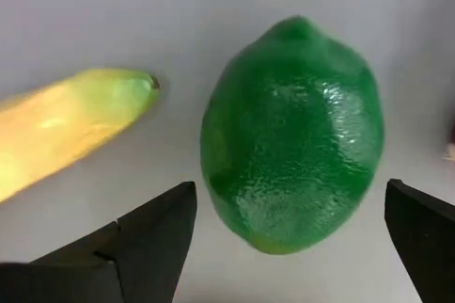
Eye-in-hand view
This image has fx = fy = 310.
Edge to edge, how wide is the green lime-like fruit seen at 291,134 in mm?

63

